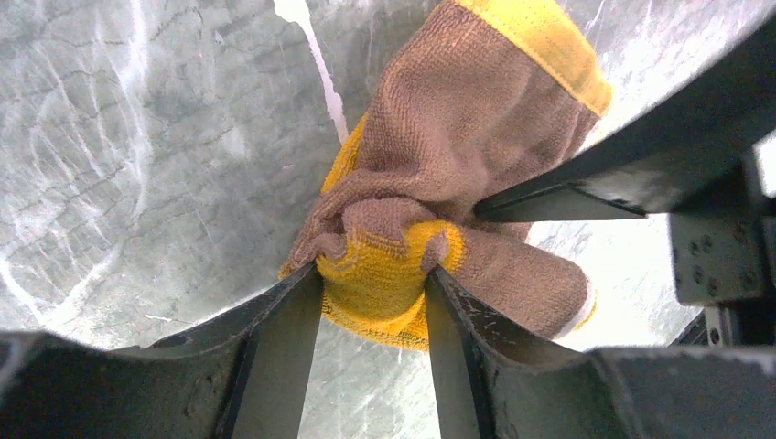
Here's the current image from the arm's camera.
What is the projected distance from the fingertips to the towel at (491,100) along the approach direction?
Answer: Around 4.4 cm forward.
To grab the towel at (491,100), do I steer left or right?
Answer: I'm going with right.
